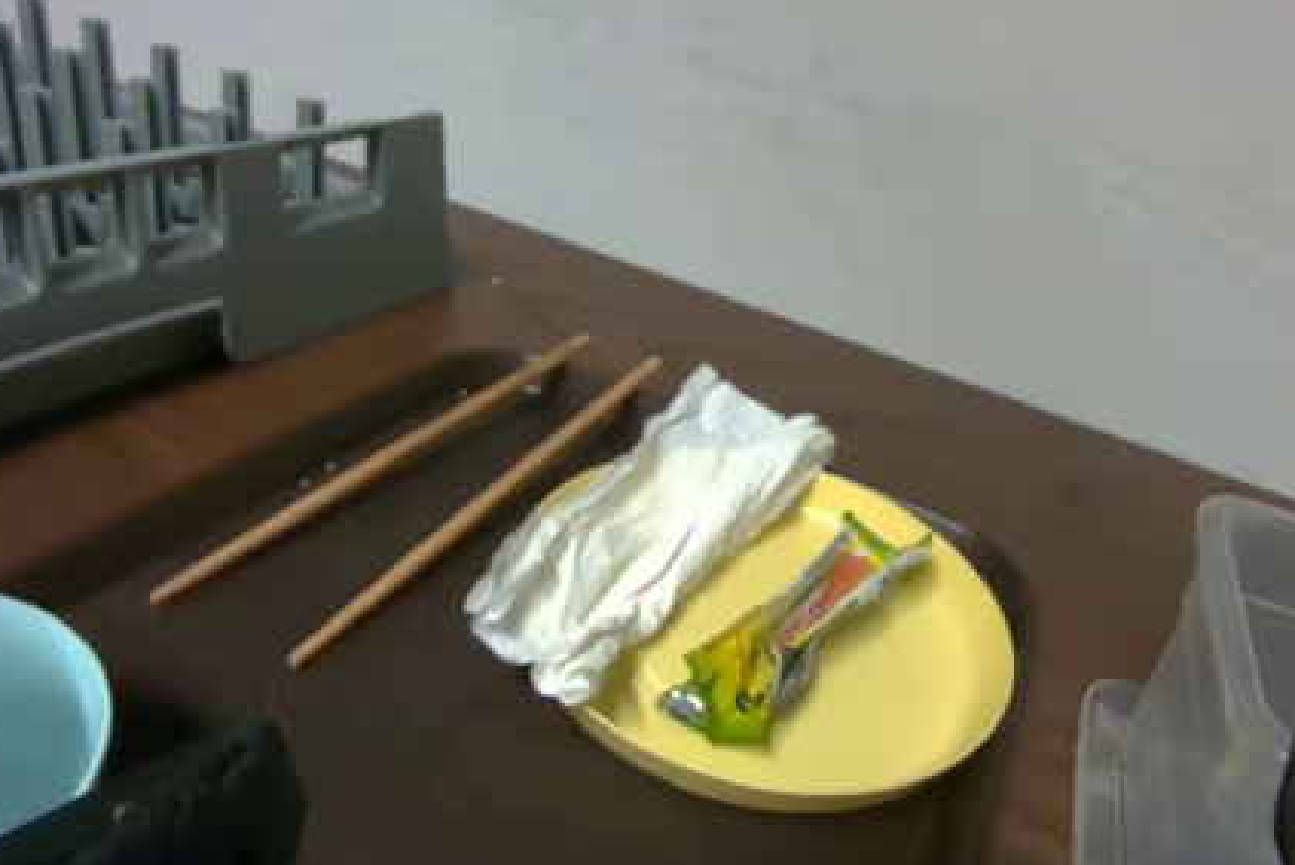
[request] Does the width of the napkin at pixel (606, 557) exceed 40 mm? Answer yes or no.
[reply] Yes.
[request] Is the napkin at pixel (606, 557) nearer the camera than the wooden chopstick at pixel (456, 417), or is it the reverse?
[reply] napkin
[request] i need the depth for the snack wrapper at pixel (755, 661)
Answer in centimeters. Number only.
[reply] 33.7
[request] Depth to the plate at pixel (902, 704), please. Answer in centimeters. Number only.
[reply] 35.0
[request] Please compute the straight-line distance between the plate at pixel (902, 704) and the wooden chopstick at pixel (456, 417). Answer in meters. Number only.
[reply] 0.225
